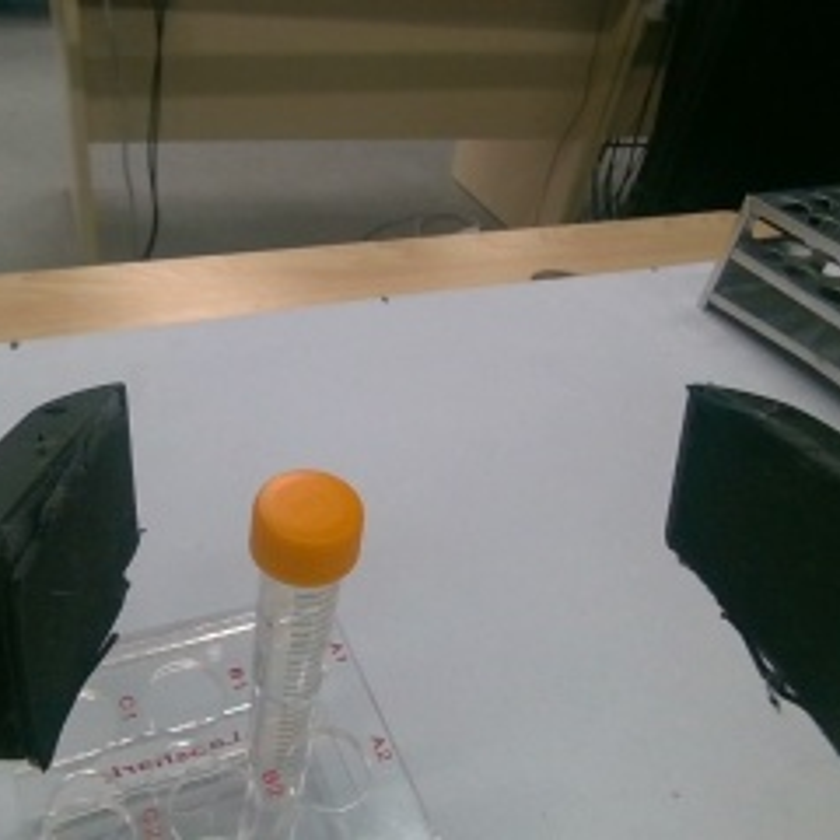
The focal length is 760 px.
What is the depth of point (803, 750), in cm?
24.6
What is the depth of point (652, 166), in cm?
145.9
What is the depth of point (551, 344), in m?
0.417
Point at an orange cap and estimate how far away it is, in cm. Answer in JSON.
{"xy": [306, 505], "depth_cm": 14.1}
